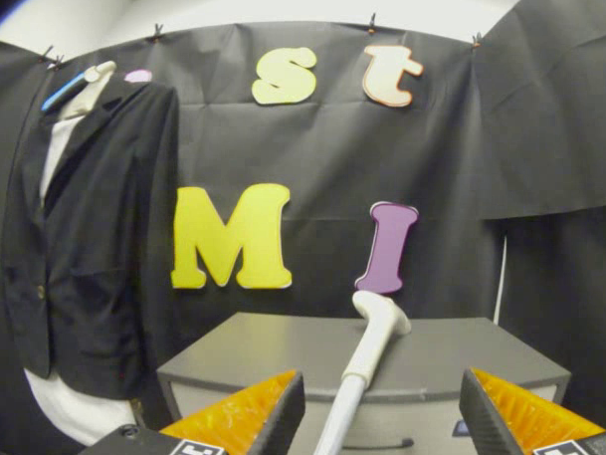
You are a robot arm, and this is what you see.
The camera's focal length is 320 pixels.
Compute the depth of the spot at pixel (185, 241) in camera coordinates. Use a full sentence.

The estimated depth of the spot at pixel (185, 241) from the camera is 90.7cm.

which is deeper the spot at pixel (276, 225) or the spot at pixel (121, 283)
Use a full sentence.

Of the spot at pixel (276, 225) and the spot at pixel (121, 283), the one with the larger depth is the spot at pixel (276, 225).

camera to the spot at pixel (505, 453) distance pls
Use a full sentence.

The spot at pixel (505, 453) sits 5.8cm from the camera.

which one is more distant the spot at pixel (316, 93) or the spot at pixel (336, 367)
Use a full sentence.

Ranking the spot at pixel (316, 93) and the spot at pixel (336, 367) by depth, the farther comes out as the spot at pixel (316, 93).

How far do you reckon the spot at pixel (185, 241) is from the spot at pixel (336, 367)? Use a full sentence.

The spot at pixel (185, 241) and the spot at pixel (336, 367) sit about 68.3cm from each other.

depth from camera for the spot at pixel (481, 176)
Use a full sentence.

The depth at the spot at pixel (481, 176) is 79.5cm.

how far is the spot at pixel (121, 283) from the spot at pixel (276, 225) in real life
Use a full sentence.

distance from the spot at pixel (276, 225) to the spot at pixel (121, 283) is roughly 51.7cm

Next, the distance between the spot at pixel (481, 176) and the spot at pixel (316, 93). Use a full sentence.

The distance from the spot at pixel (481, 176) to the spot at pixel (316, 93) is 56.7cm.

